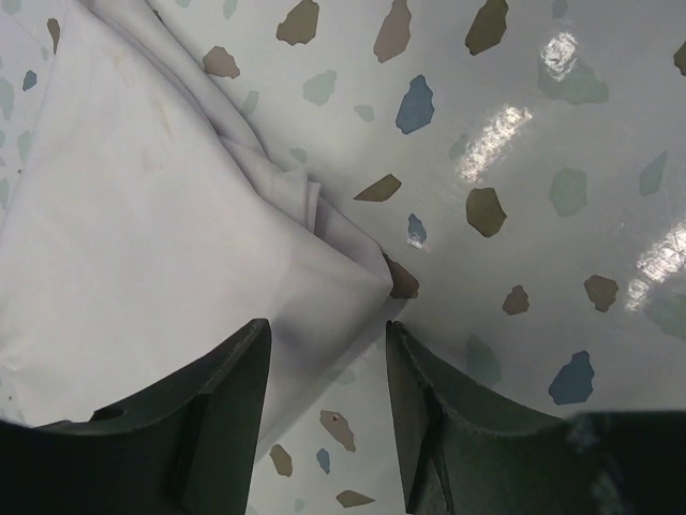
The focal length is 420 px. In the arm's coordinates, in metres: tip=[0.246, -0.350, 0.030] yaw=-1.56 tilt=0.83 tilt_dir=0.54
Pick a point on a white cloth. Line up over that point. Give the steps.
White cloth: at (144, 247)
Going straight down, the gripper lands at: (326, 330)
Gap right in the picture ~ -0.092 m
Gap up in the picture ~ 0.024 m
Picture right, in the arm's axes = (cos(yaw), sin(yaw)) = (cos(-1.56), sin(-1.56)) = (0.011, -1.000)
Picture up, in the arm's axes = (-sin(yaw), cos(yaw)) = (1.000, 0.011)
Move = gap right * picture right + gap up * picture up = -0.092 * (0.011, -1.000) + 0.024 * (1.000, 0.011) = (0.023, 0.092) m
New position = tip + move = (0.246, -0.350) + (0.023, 0.092) = (0.269, -0.258) m
Length of the move = sqrt(0.023**2 + 0.092**2) = 0.095 m
Lined up already (within 0.02 m)? 0.095 >= 0.02, so no
